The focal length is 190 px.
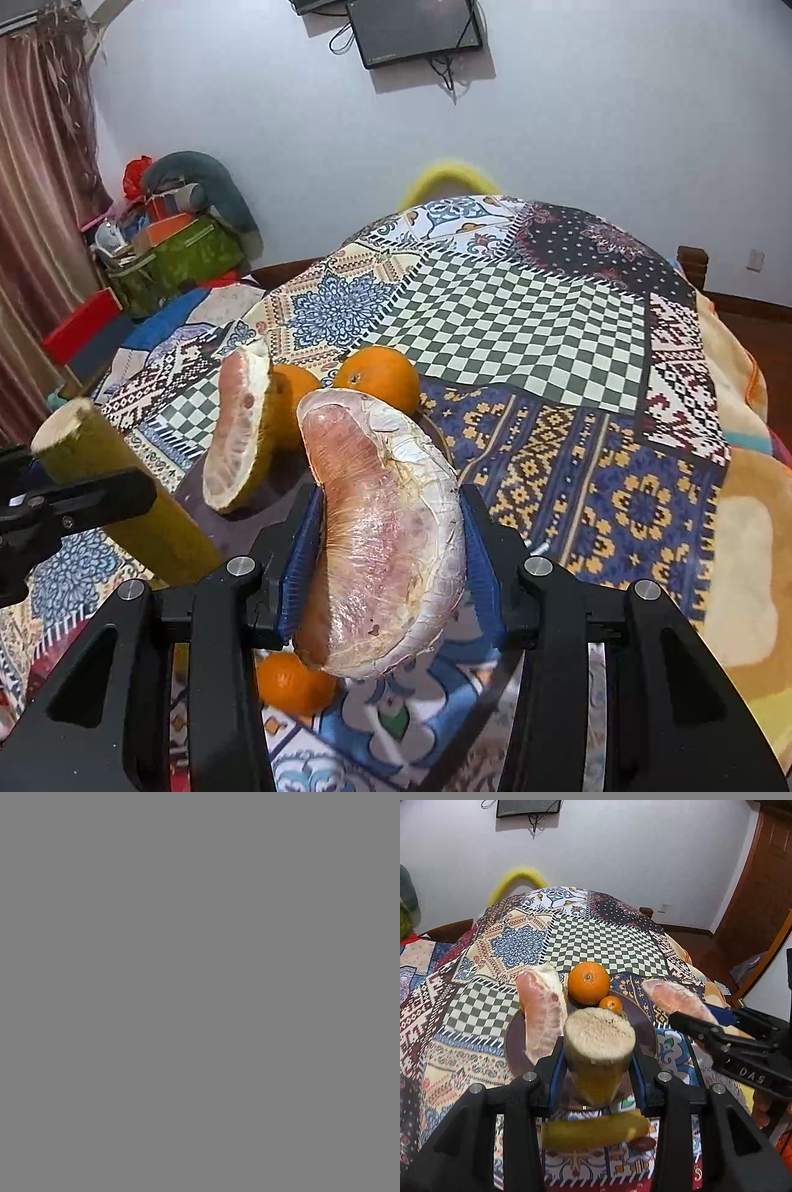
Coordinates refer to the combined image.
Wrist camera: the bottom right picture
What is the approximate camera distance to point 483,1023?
22.9cm

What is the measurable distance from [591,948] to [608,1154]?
368 millimetres

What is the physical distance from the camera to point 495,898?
3.454 ft

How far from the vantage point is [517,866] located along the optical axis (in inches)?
37.42

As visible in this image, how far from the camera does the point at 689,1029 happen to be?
0.144m

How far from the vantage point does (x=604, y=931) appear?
1.472ft

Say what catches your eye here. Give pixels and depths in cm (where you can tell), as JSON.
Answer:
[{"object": "red date", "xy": [643, 1143], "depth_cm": 14.4}, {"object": "patchwork tablecloth", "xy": [606, 944], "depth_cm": 41.0}, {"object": "dark plate", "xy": [514, 1041], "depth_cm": 21.3}, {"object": "pomelo wedge", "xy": [543, 1011], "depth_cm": 19.8}, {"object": "small tangerine", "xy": [610, 1004]}]

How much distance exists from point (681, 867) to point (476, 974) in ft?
5.709

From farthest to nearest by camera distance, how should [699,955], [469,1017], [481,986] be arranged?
1. [699,955]
2. [481,986]
3. [469,1017]

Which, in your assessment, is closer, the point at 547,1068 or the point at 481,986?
the point at 547,1068

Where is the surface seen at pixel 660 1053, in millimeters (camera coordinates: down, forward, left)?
(79, 235, -88)

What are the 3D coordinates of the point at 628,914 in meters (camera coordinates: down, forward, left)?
(-0.249, 0.526, -0.101)

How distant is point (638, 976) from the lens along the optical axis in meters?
0.351

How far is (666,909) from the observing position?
1.576m

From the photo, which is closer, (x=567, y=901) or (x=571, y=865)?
(x=567, y=901)

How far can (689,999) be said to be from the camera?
0.560 feet

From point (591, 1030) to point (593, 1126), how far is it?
0.117m

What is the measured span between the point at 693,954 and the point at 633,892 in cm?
82.8
